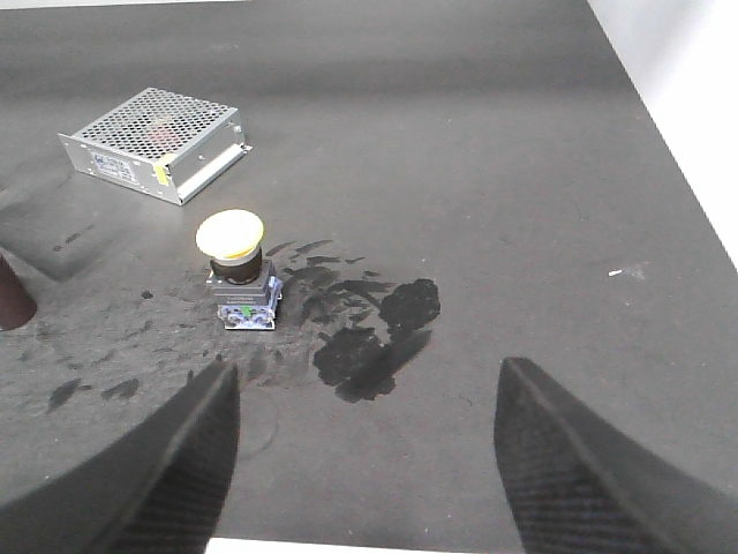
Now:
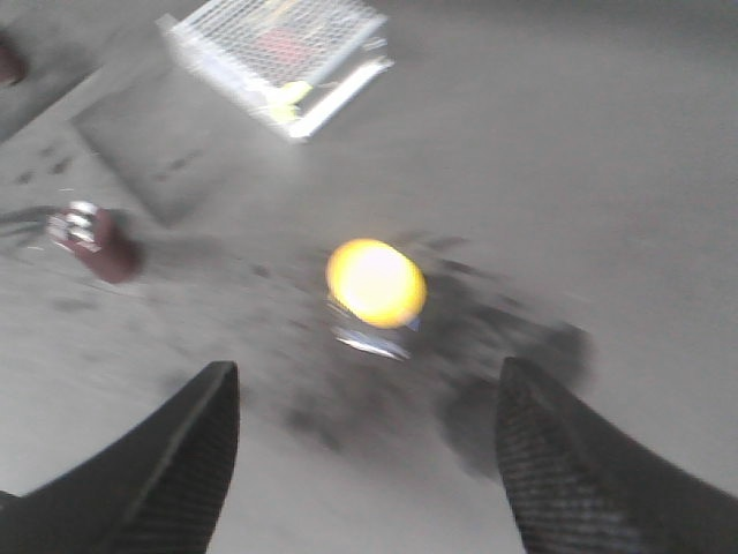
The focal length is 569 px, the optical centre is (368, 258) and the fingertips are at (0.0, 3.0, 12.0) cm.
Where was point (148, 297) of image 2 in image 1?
[39, 333]
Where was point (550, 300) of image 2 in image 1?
[402, 266]
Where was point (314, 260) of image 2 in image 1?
[195, 278]
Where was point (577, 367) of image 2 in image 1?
[429, 305]
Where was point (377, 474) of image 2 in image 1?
[264, 419]
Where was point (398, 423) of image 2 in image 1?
[279, 376]
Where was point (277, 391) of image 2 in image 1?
[165, 378]
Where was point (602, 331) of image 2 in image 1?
[446, 278]
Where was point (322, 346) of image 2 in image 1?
[204, 336]
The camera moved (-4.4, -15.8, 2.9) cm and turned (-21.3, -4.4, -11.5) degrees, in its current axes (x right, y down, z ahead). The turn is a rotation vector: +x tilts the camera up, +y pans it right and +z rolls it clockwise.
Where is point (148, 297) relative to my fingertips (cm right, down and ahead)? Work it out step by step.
In image 1: (39, 333)
Lens distortion: small
With the camera's turn undone = (39, 333) rotated by (21.3, 4.4, 11.5) degrees = (96, 57)
Parallax in y = 57 - 297 = -240 px
Pixels from centre = 57 - 258 = -201 px
Depth = (focal length * move down - pixels from centre * move ahead) / parallax = (569 * (-15.8) - (-201) * 2.9) / (-240) = (-8990.2 - (-582.9)) / (-240) = -8407.3 / (-240) = 35.0 cm
Right of the camera = (x - centre x) * depth / focal length = (148 - 368) * 35.0 / 569 = -13.5 cm
Down from the camera = (y - centre y) * depth / focal length = (297 - 258) * 35.0 / 569 = 2.4 cm
Offset = (right, down, depth) - fingertips = (-13.5, 2.4, 35.0) - (0.0, 3.0, 12.0) = (-13.5, -0.6, 23.0) cm
If I closed now, would that point be between the fingertips? no
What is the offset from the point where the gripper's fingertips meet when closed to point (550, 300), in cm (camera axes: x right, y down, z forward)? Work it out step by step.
In image 1: (402, 266)
Lens distortion: small
With the camera's turn undone = (402, 266) rotated by (21.3, 4.4, 11.5) degrees = (470, 58)
Parallax in y = 58 - 300 = -242 px
Pixels from centre = 58 - 258 = -200 px
Depth = (focal length * move down - pixels from centre * move ahead) / parallax = (569 * (-15.8) - (-200) * 2.9) / (-242) = (-8990.2 - (-580)) / (-242) = -8410.2 / (-242) = 34.8 cm
Right of the camera = (x - centre x) * depth / focal length = (550 - 368) * 34.8 / 569 = 11.1 cm
Down from the camera = (y - centre y) * depth / focal length = (300 - 258) * 34.8 / 569 = 2.6 cm
Offset = (right, down, depth) - fingertips = (11.1, 2.6, 34.8) - (0.0, 3.0, 12.0) = (11.1, -0.4, 22.8) cm
If I closed now, would that point be between the fingertips? no
